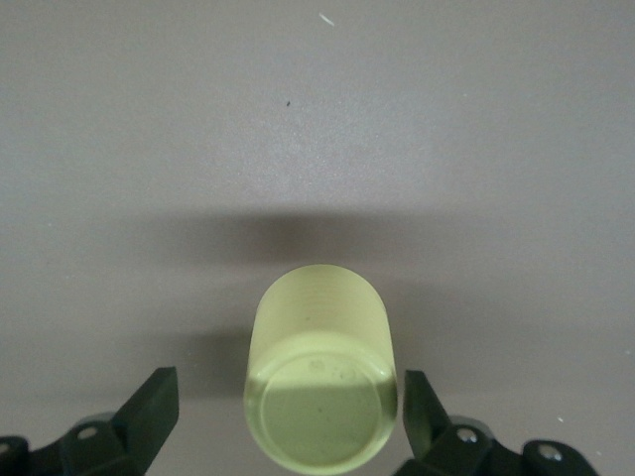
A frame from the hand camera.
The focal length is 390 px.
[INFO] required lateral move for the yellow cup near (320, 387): right
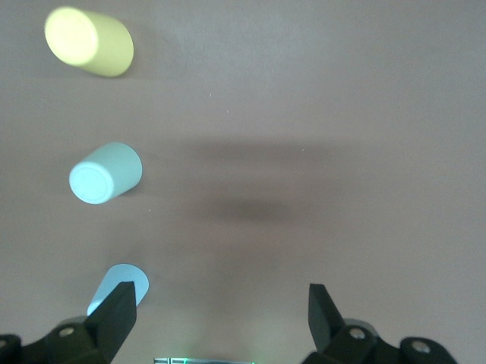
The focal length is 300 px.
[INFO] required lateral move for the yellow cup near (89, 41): left
